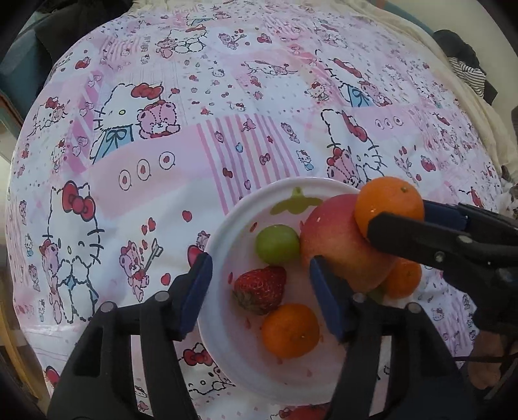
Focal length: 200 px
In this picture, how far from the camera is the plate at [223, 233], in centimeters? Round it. 14 cm.
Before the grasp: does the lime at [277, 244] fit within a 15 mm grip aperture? No.
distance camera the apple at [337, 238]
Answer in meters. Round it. 0.11 m.
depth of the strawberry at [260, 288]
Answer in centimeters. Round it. 12 cm.
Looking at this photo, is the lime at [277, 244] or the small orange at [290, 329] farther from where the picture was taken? The lime.
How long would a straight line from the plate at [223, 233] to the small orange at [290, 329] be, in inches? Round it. 3 in.
